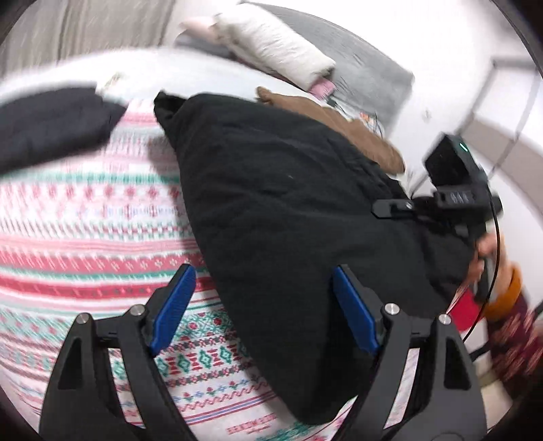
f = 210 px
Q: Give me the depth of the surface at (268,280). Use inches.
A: 5 inches.
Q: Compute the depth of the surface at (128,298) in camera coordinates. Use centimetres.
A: 13 centimetres.
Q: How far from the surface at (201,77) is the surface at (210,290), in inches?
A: 32 inches.
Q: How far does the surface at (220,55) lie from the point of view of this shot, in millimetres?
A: 1149 millimetres.
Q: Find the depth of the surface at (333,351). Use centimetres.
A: 10 centimetres.
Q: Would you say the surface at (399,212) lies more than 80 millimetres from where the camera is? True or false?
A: True.
